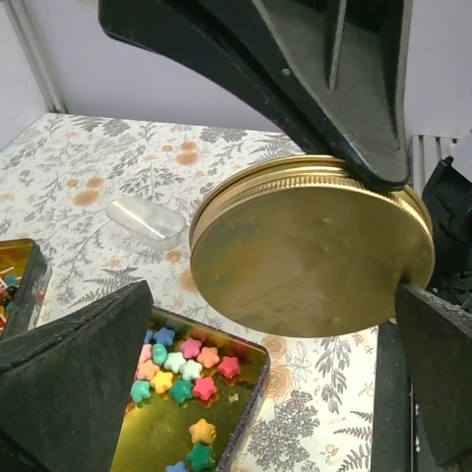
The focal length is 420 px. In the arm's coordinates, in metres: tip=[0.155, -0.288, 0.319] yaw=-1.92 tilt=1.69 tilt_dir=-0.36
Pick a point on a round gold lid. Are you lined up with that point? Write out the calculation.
Round gold lid: pixel (306, 243)
Where the gripper would land, going straight down: (269, 293)
Offset right in the image ≈ 0.012 m
Offset up in the image ≈ -0.003 m
Image right, in the arm's axes = (cos(yaw), sin(yaw)) = (cos(-1.92), sin(-1.92)) = (-0.342, -0.940)
Image up, in the arm's axes = (-sin(yaw), cos(yaw)) = (0.940, -0.342)
Move = offset right × image right + offset up × image up = 0.012 × (-0.342, -0.940) + (-0.003) × (0.940, -0.342) = (-0.007, -0.010) m
New position = tip + move = (0.155, -0.288) + (-0.007, -0.010) = (0.148, -0.298) m
Length of the move = √((-0.007)² + (-0.010)²) = 0.012 m
Lined up (within 0.02 m)? 0.012 < 0.02, so yes
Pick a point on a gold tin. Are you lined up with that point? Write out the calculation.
Gold tin: pixel (155, 440)
Where the gripper would land, going straight down: (269, 293)
Offset right in the image ≈ -0.125 m
Offset up in the image ≈ 0.068 m, ignoring height (the point only appears below the landing spot because of the viewpoint)
Image right, in the arm's axes = (cos(yaw), sin(yaw)) = (cos(-1.92), sin(-1.92)) = (-0.342, -0.940)
Image up, in the arm's axes = (-sin(yaw), cos(yaw)) = (0.940, -0.342)
Move = offset right × image right + offset up × image up = -0.125 × (-0.342, -0.940) + 0.068 × (0.940, -0.342) = (0.107, 0.094) m
New position = tip + move = (0.155, -0.288) + (0.107, 0.094) = (0.262, -0.194) m
Length of the move = √(0.107² + 0.094²) = 0.142 m
Lined up (within 0.02 m)? 0.142 ≥ 0.02, so no
